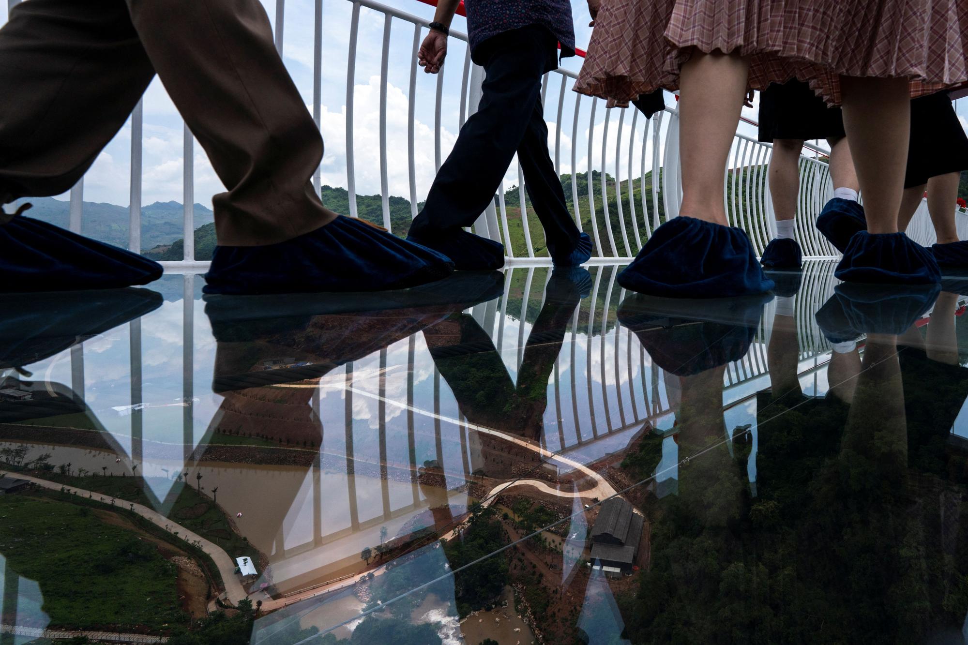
Give me the range from the camera to the vertical railing bar near x=383, y=124. Measure in feet. Roughly is fine. Write numbers in words. -> Thirteen feet
